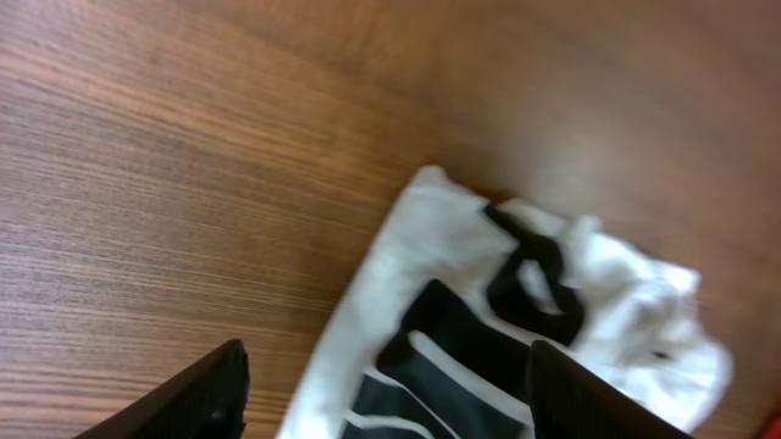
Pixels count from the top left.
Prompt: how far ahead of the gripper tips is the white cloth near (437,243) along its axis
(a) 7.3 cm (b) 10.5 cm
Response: b

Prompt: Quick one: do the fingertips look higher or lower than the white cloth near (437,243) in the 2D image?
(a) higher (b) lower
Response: b

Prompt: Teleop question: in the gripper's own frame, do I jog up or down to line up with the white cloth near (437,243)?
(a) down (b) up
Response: a

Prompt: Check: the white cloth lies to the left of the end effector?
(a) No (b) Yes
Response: a

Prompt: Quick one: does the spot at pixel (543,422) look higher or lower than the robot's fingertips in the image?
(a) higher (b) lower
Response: b

